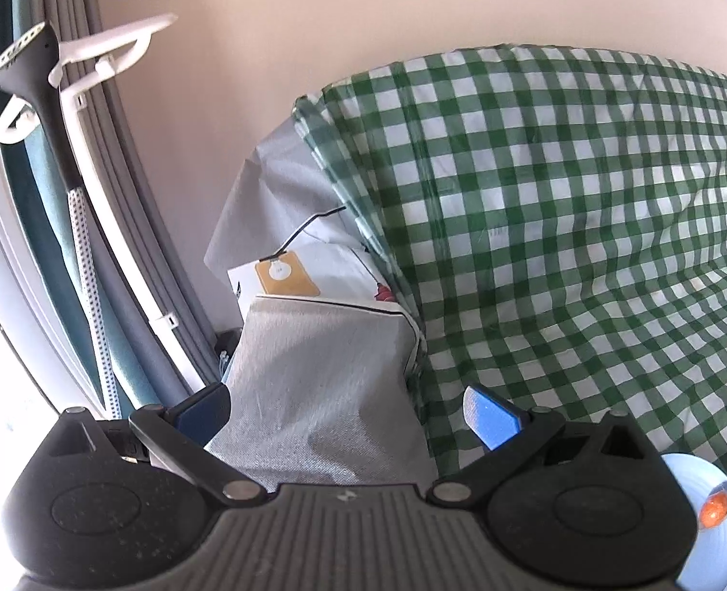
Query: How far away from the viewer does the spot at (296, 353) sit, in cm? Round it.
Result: 30
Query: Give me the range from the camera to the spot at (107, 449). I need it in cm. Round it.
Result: 6
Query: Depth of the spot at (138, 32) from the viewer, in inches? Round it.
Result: 12
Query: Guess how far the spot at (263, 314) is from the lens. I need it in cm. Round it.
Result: 34
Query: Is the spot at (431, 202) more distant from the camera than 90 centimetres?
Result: no
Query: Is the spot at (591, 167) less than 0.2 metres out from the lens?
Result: no
